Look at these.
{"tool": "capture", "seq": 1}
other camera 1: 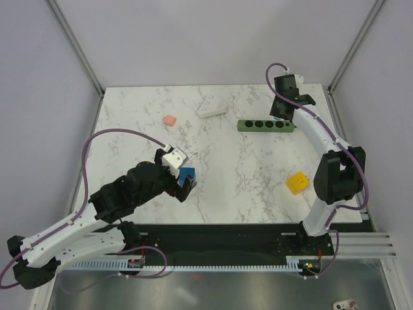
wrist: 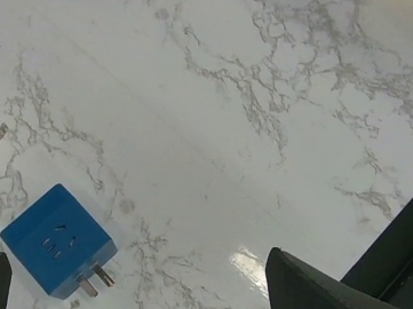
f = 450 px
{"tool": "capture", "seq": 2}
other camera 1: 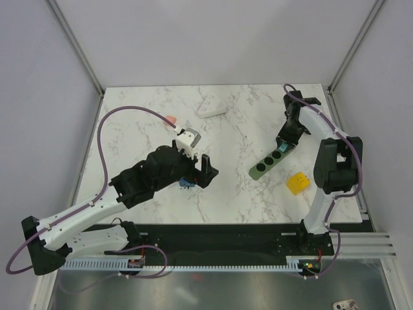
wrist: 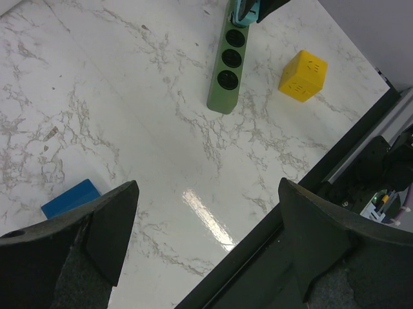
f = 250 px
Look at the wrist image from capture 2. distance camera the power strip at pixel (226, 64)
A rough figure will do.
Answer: I'd say 17in.
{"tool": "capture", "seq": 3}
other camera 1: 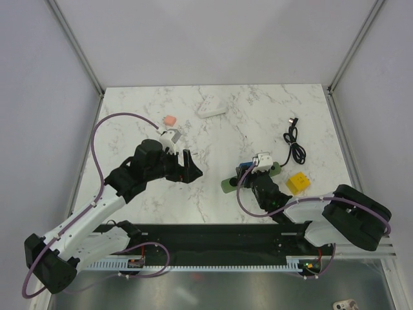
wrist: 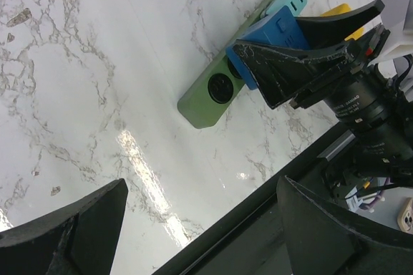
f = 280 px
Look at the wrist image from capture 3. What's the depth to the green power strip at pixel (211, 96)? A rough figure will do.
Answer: Depth: 13in.
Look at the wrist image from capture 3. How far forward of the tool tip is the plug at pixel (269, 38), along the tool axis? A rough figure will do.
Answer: 7in ahead.
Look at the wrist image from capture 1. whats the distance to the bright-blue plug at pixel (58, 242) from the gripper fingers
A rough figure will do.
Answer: Close to 7in.
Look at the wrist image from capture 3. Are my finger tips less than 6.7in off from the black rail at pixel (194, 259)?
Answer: no
